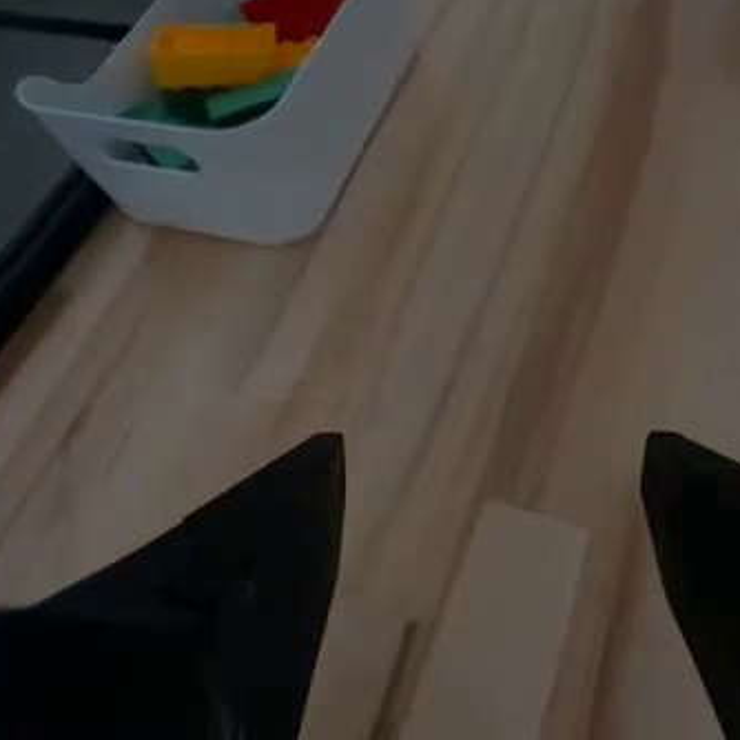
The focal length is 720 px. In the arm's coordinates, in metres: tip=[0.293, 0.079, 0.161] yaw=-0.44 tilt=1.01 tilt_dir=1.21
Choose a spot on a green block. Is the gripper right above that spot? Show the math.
Green block: pixel (229, 105)
Going straight down, the gripper lands at: (533, 699)
Offset right in the picture ≈ -0.137 m
Offset up in the picture ≈ 0.278 m
Picture right, in the arm's axes = (cos(yaw), sin(yaw)) = (cos(-0.44), sin(-0.44)) = (0.905, -0.426)
Picture up, in the arm's axes = (-sin(yaw), cos(yaw)) = (0.426, 0.905)
Move = offset right · picture right + offset up · picture up = -0.137 · (0.905, -0.426) + 0.278 · (0.426, 0.905) = (-0.006, 0.310) m
Goal = tip + move = (0.293, 0.079) + (-0.006, 0.310) = (0.287, 0.389) m
Length of the move = √((-0.006)² + 0.310²) = 0.310 m
Lined up (within 0.02 m)? 0.310 ≥ 0.02, so no
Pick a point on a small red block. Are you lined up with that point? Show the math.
Small red block: pixel (297, 5)
Going straight down, the gripper lands at: (533, 699)
Offset right in the picture ≈ -0.105 m
Offset up in the picture ≈ 0.353 m
Picture right, in the arm's axes = (cos(yaw), sin(yaw)) = (cos(-0.44), sin(-0.44)) = (0.905, -0.426)
Picture up, in the arm's axes = (-sin(yaw), cos(yaw)) = (0.426, 0.905)
Move = offset right · picture right + offset up · picture up = -0.105 · (0.905, -0.426) + 0.353 · (0.426, 0.905) = (0.055, 0.364) m
Goal = tip + move = (0.293, 0.079) + (0.055, 0.364) = (0.348, 0.443) m
Length of the move = √(0.055² + 0.364²) = 0.368 m
Lined up (within 0.02 m)? 0.368 ≥ 0.02, so no
